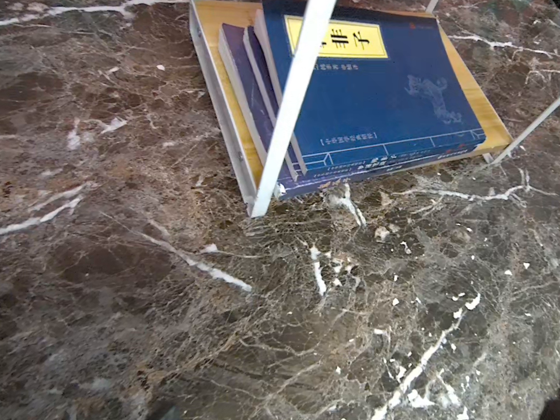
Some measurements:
Query: Which is nearest the camera out of point (102, 294) and point (30, 17)? Reply in plain English.
Result: Comparing how far point (102, 294) and point (30, 17) are from the camera, the nearer is point (102, 294).
Query: camera to point (375, 78) distance pls
[meters] Reply in plain English.
Result: Point (375, 78) is at a depth of 0.299 m.
Query: I want to know how far point (292, 409) is from the camera. [meters] Reply in plain English.
Result: In this image, the depth of point (292, 409) is roughly 0.243 m.
Query: Is point (78, 391) set back farther from the camera than point (260, 238)? True or false?
Result: false
Query: What's the camera's distance to point (370, 112)? [meters] Reply in plain English.
Result: In camera coordinates, point (370, 112) has a depth of 0.285 m.
